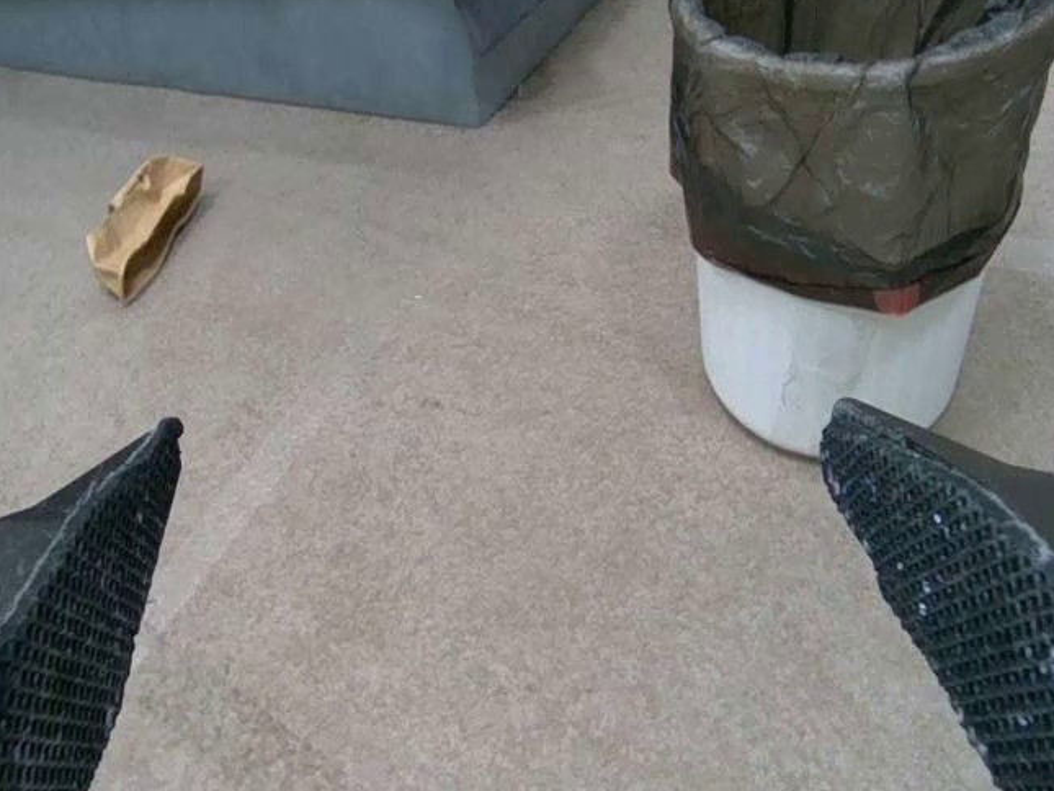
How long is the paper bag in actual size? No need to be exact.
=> ~19 cm
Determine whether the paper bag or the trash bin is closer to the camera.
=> The trash bin
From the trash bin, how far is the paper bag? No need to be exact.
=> ~85 cm
